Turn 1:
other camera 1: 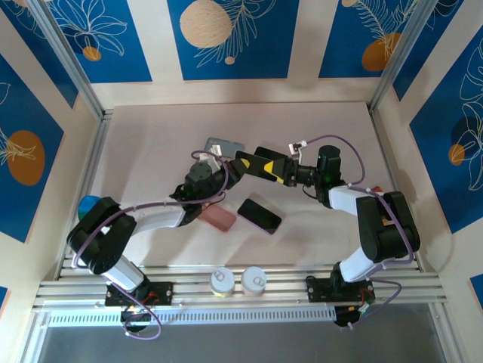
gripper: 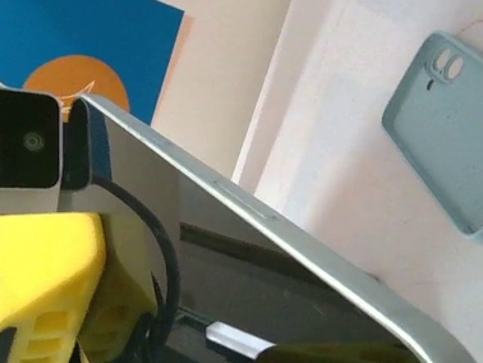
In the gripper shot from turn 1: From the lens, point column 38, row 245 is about 13.2 cm away.
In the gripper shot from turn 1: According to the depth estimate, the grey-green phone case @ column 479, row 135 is 29.1 cm from the camera.
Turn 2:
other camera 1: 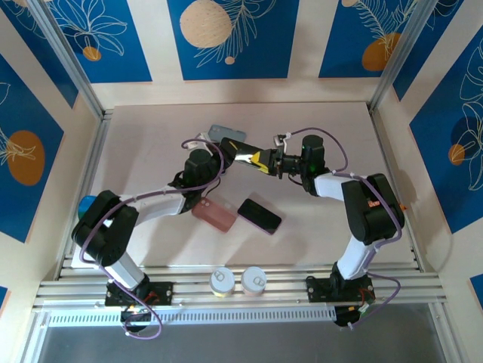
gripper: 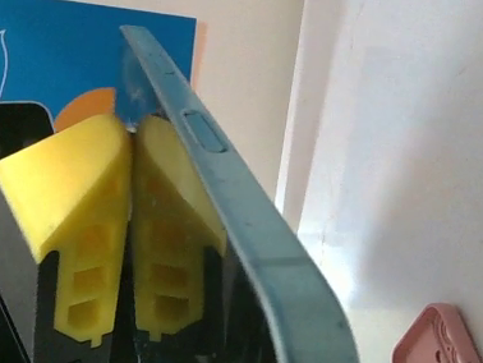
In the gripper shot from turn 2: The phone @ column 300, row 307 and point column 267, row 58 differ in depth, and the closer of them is the phone @ column 300, row 307.
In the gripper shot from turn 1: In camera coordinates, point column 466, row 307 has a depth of 26.0 cm.
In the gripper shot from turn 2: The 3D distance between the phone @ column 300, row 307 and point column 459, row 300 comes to 27.7 cm.
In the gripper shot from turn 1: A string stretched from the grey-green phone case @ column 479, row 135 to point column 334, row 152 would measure 17.5 cm.
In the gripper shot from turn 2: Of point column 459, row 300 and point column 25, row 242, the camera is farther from point column 459, row 300.
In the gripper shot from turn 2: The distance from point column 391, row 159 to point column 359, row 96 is 9.3 cm.
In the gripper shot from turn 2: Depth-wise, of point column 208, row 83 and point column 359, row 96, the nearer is point column 359, row 96.
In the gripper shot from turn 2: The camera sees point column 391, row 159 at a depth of 39.5 cm.
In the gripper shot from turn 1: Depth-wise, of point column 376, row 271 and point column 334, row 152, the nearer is point column 376, row 271.
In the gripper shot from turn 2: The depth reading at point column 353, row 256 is 43.9 cm.
